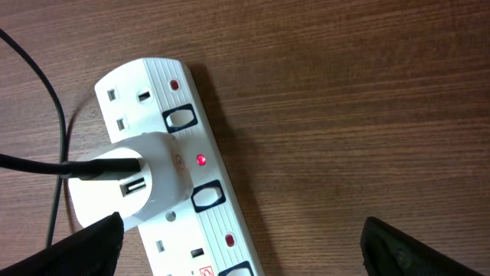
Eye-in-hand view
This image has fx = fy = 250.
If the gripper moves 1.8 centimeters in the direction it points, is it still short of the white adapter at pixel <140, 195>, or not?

Yes

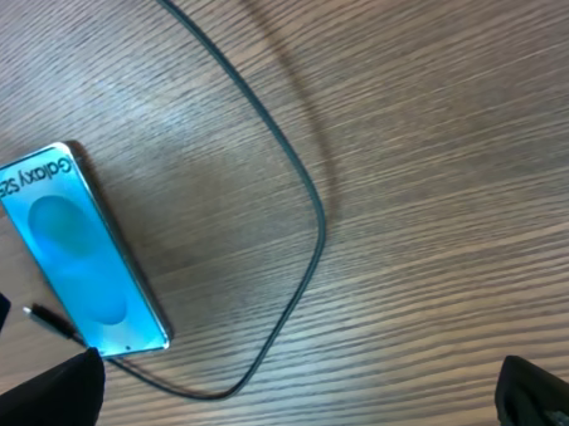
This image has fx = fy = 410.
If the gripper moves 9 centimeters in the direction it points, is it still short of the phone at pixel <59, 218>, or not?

Yes

